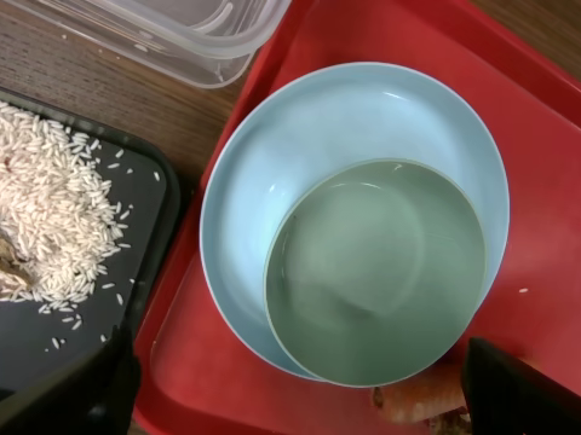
How far apart, point to point, are the point at (562, 214) and the point at (228, 74)? Answer in centimeters.
24.4
Depth reading at the point at (228, 74)? Answer in centimeters.
20.7
Of the two, the point at (228, 33) and the point at (504, 308), which one is farther back?
point at (504, 308)
Give me the depth of the point at (510, 18). Answer in centimeters.
23.8
Compare the depth of the point at (256, 96) and the point at (515, 197); which is closer to the camera?
point at (256, 96)
